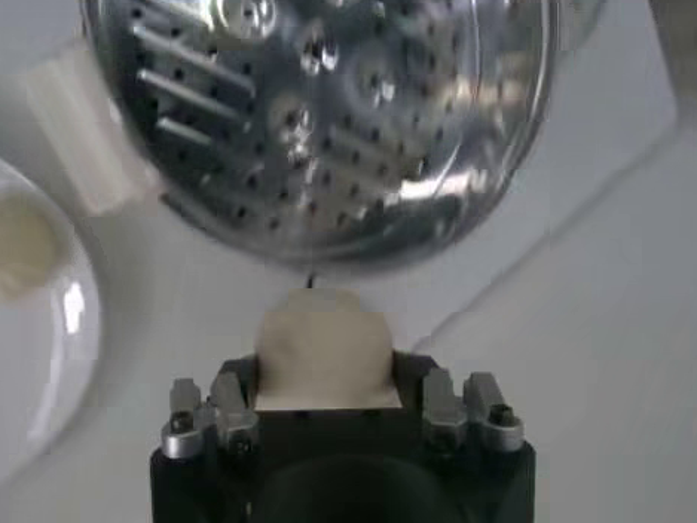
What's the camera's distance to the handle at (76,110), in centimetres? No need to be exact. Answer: ~25 cm
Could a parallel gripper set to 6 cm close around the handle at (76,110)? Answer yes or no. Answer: yes
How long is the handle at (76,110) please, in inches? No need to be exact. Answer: ~3 in
